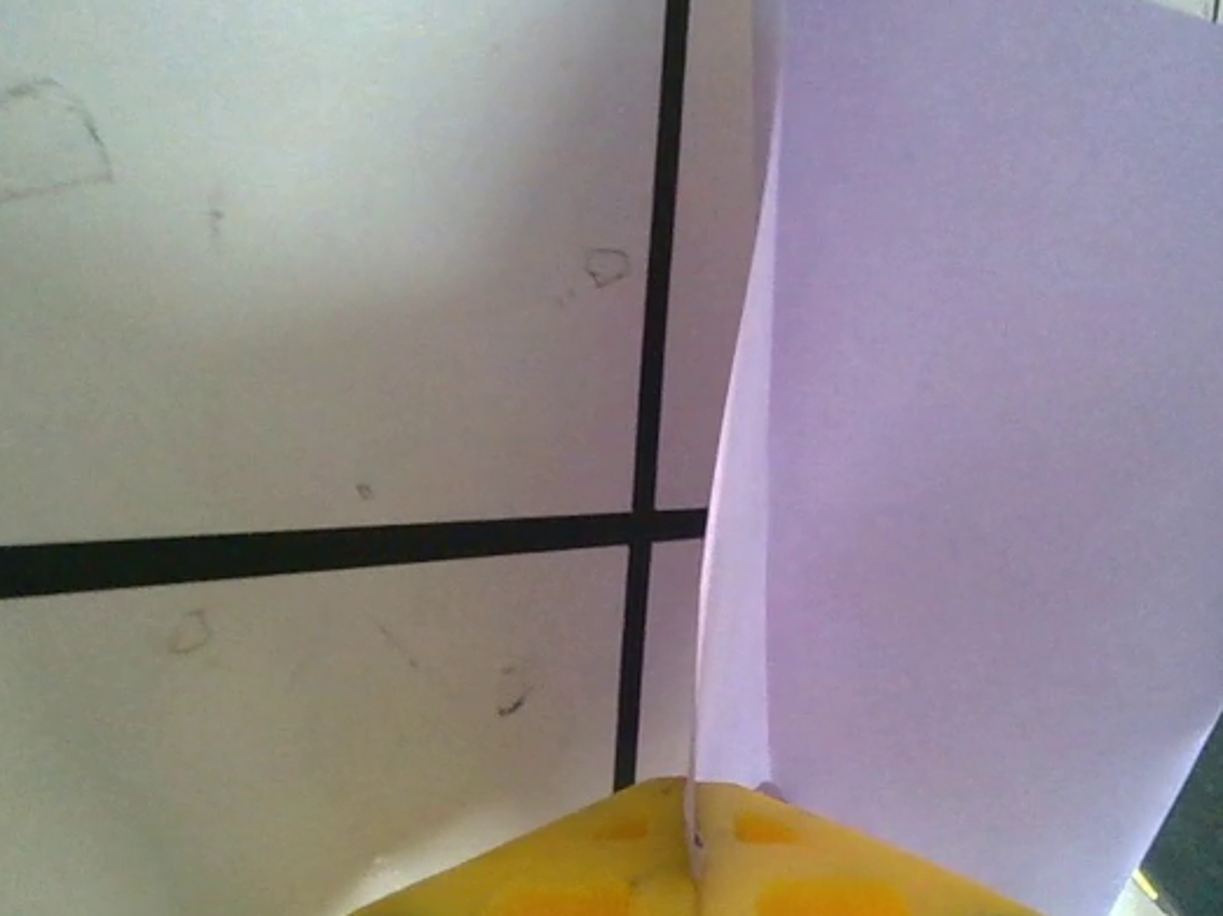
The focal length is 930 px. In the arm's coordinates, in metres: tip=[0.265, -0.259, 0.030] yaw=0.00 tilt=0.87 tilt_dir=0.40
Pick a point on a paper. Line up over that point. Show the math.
Paper: pixel (982, 668)
Going straight down, the gripper lands at: (550, 769)
Offset right in the picture ≈ 0.052 m
Offset up in the picture ≈ 0.005 m
Picture right, in the arm's axes = (cos(yaw), sin(yaw)) = (cos(0.00), sin(0.00)) = (1.000, 0.000)
Picture up, in the arm's axes = (-sin(yaw), cos(yaw)) = (0.000, 1.000)
Move = offset right × picture right + offset up × picture up = 0.052 × (1.000, 0.000) + 0.005 × (0.000, 1.000) = (0.052, 0.005) m
New position = tip + move = (0.265, -0.259) + (0.052, 0.005) = (0.317, -0.254) m
Distance to move = √(0.052² + 0.005²) = 0.052 m
Lined up before the move (within 0.02 m)? 0.052 ≥ 0.02, so no
